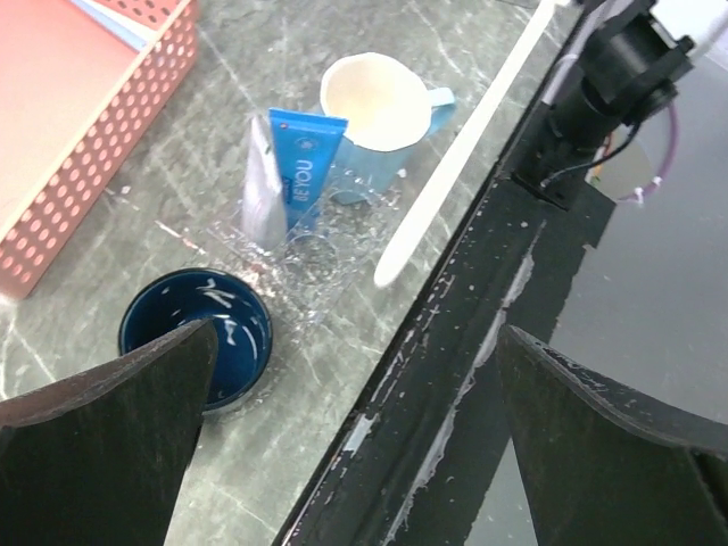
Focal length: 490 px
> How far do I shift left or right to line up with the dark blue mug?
0.115 m to the left.
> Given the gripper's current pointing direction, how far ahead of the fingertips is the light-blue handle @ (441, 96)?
0.271 m.
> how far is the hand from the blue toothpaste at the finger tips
0.182 m.
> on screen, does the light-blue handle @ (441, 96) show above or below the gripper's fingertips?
Above.
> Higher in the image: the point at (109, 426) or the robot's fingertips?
The robot's fingertips.
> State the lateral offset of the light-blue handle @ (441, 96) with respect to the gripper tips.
0.056 m to the right.
